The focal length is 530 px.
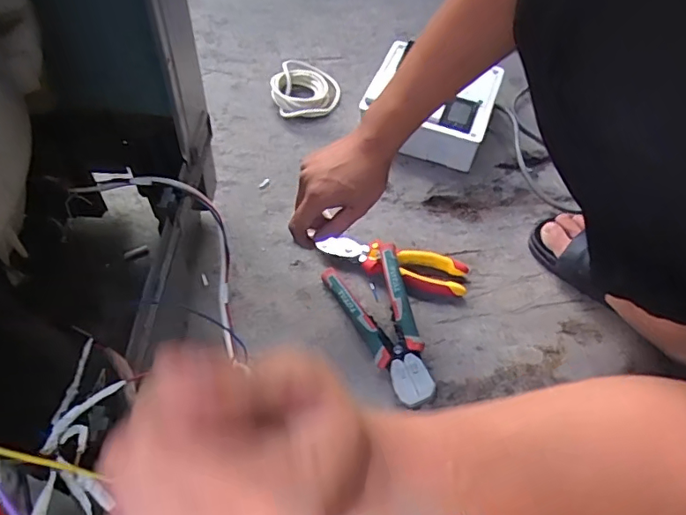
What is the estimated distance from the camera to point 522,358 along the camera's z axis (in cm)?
65.6

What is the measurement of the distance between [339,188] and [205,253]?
0.237 metres

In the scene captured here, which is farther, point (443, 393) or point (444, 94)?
point (443, 393)

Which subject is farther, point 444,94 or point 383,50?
point 383,50

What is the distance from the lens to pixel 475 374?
0.638 m

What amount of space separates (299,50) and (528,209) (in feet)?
1.729

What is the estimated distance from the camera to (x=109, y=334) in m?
0.651

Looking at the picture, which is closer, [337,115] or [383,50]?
[337,115]

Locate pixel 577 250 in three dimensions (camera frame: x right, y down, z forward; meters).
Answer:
(0.310, -0.009, 0.706)

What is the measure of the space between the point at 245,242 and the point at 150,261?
12.7 centimetres

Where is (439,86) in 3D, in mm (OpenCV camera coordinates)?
(93, -165, 513)

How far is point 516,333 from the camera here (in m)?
0.675

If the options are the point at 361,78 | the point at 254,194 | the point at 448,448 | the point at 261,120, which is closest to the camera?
the point at 448,448

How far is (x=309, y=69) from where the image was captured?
3.135ft

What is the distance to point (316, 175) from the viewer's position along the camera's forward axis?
1.851ft

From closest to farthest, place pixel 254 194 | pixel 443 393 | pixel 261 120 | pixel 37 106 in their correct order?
pixel 37 106 < pixel 443 393 < pixel 254 194 < pixel 261 120

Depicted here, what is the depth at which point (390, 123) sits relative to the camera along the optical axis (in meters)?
0.536

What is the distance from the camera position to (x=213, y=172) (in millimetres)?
787

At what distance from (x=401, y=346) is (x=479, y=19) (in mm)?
359

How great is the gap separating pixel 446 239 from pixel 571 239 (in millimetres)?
166

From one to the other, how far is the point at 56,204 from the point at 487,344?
0.517 meters

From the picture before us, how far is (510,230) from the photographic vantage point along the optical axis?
2.568ft

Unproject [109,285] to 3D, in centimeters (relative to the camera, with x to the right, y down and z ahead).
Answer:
(-30.0, 3.6, 68.4)
